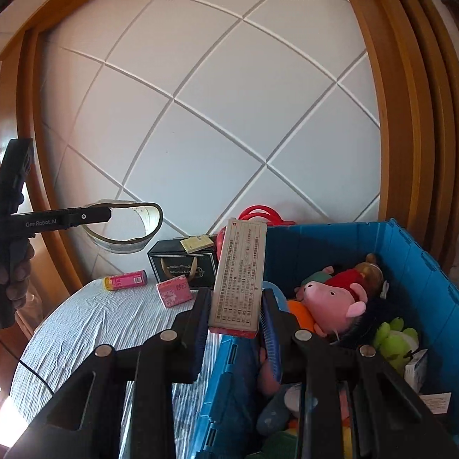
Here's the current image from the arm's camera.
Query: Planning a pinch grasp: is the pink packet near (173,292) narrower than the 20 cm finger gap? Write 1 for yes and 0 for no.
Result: 1
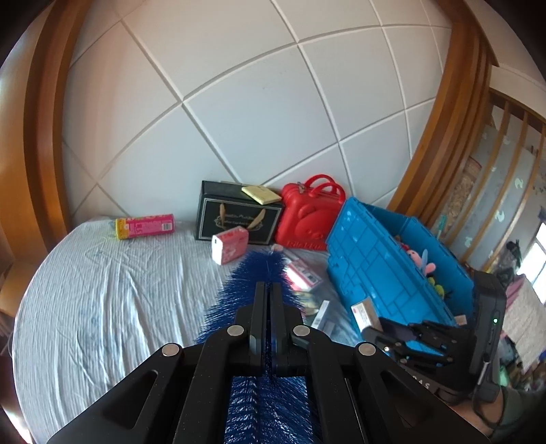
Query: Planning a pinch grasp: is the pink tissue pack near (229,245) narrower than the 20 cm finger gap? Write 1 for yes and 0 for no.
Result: 1
